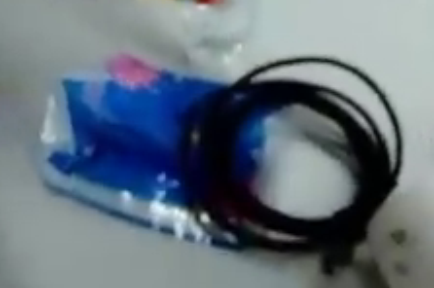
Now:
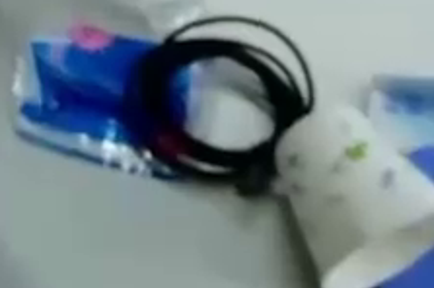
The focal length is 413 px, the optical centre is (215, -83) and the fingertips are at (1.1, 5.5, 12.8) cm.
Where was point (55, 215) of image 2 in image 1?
[94, 283]
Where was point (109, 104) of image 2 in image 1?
[158, 156]
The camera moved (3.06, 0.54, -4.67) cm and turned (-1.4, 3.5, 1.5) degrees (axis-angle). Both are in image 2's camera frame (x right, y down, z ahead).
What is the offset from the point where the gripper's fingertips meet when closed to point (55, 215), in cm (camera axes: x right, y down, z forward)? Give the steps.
Same point in image 1: (94, 283)
Lens distortion: too large to triangulate
Depth by eye ~ 18.5 cm
Right of the camera ~ -9.6 cm
Down from the camera ~ 17.8 cm
From the fingertips = (right, down, depth) - fingertips = (-9.6, 17.8, 18.5) - (1.1, 5.5, 12.8) = (-10.7, 12.3, 5.7) cm
Between the fingers? no
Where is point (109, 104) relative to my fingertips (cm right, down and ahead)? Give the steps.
Same point in image 1: (158, 156)
Lens distortion: too large to triangulate
Depth by eye ~ 24.7 cm
Right of the camera ~ -7.0 cm
Down from the camera ~ 12.4 cm
From the fingertips = (right, down, depth) - fingertips = (-7.0, 12.4, 24.7) - (1.1, 5.5, 12.8) = (-8.1, 6.9, 11.9) cm
Between the fingers? no
